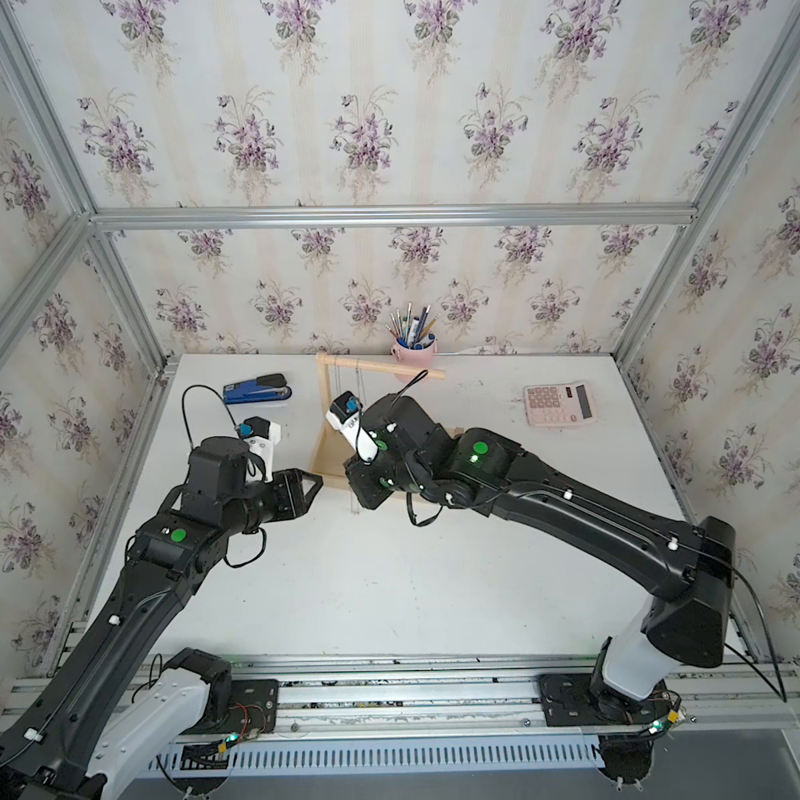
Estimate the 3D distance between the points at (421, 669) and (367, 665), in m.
0.088
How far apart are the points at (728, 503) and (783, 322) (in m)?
0.346
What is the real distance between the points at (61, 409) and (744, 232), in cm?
129.4
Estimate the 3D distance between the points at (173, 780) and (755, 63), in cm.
141.7
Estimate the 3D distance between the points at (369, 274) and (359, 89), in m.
0.365
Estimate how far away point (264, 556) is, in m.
0.658
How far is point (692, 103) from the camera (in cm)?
84.1
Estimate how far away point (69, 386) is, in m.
0.924
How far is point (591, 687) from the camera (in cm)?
67.2
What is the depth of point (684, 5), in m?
0.750
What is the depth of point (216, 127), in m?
0.860
